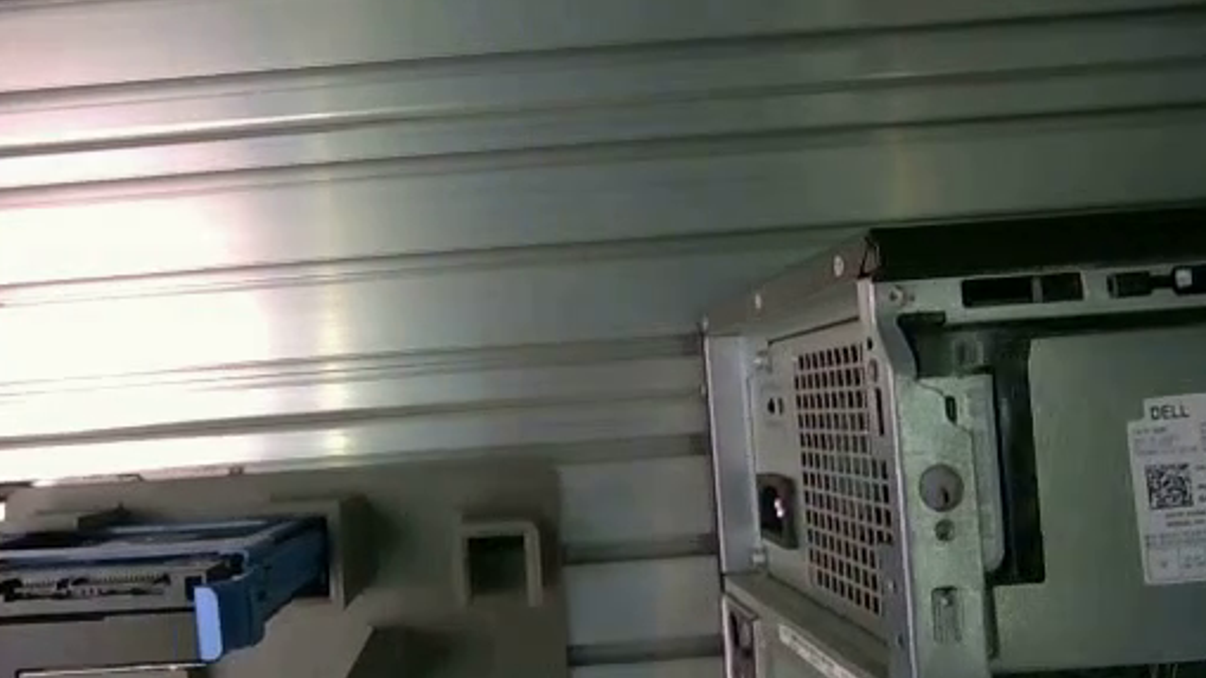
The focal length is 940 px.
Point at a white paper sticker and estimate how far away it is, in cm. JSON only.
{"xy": [1183, 444], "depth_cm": 21.2}
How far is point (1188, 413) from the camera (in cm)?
21.2
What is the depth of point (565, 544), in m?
0.370
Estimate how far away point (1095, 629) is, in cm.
21.0
